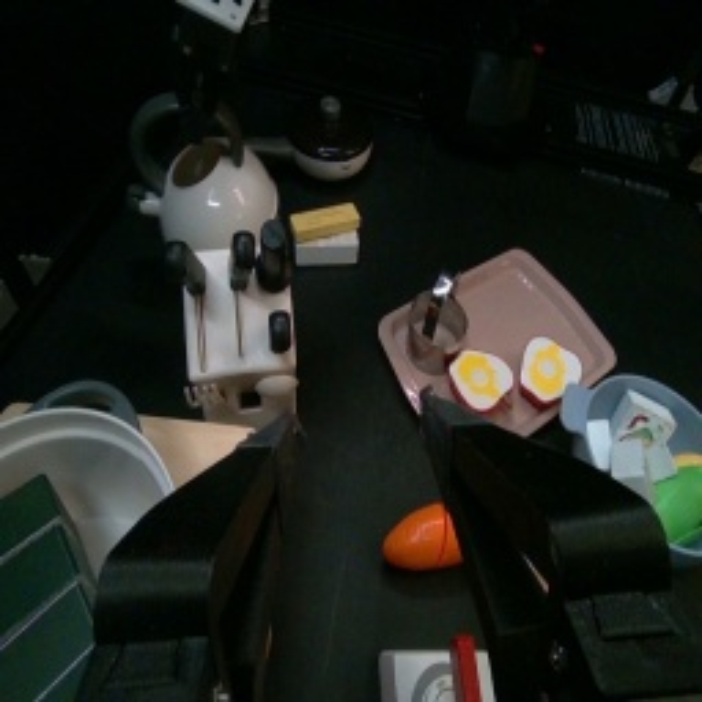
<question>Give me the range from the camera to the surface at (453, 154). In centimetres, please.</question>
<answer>The camera depth at the surface at (453, 154) is 61.0 cm.</answer>
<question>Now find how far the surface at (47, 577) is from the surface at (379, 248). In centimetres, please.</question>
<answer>distance from the surface at (379, 248) to the surface at (47, 577) is roughly 40.3 cm</answer>
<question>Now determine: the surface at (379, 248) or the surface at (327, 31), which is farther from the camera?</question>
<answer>Seen from the camera, of the surface at (379, 248) and the surface at (327, 31) the further one is the surface at (327, 31).</answer>
